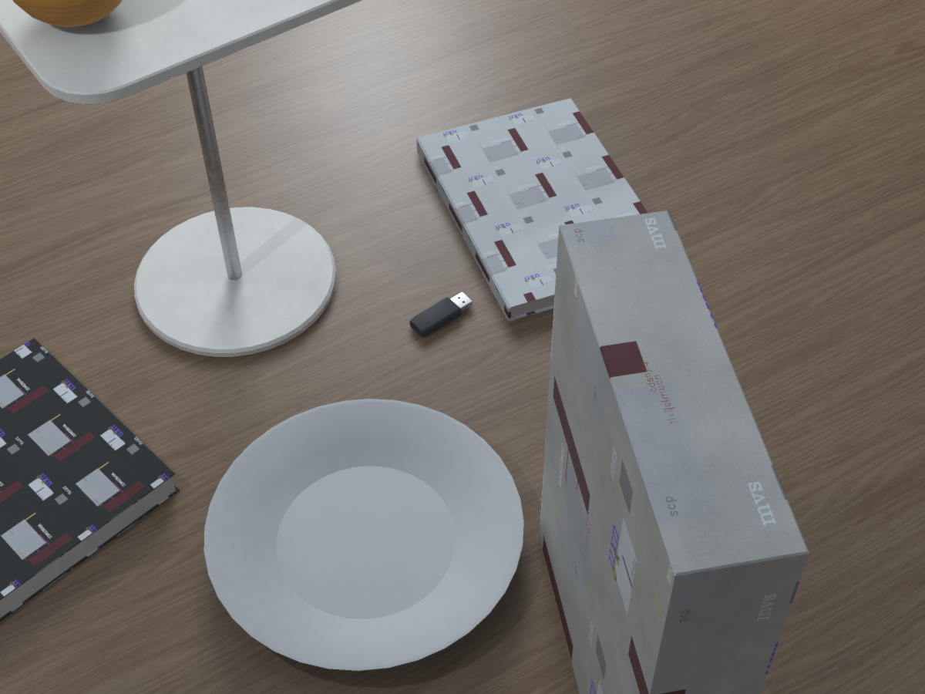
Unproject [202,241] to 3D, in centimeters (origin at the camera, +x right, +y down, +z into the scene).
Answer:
(-19.7, -7.9, 102.2)

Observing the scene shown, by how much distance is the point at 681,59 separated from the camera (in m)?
1.172

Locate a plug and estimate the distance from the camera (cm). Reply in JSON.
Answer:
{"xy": [440, 314], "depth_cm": 97.1}

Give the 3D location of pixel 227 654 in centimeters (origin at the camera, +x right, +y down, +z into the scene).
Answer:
(-14.0, 18.3, 80.8)

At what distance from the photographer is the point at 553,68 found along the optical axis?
45.90 inches

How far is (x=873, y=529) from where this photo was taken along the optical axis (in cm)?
86.1

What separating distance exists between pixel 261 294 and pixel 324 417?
0.133 m

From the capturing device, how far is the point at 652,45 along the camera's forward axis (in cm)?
118.5

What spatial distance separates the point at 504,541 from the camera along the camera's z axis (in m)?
0.837

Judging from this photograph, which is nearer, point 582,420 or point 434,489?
point 582,420

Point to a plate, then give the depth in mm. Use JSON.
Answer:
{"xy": [364, 534], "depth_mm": 857}

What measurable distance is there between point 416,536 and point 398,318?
0.189 meters

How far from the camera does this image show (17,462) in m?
0.876

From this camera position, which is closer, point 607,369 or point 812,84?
point 607,369

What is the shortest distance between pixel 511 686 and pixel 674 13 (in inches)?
26.50

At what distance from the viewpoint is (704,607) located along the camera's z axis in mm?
545

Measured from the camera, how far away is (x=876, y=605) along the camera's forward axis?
825mm

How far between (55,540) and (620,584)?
38.9cm

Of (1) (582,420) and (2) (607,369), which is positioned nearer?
(2) (607,369)
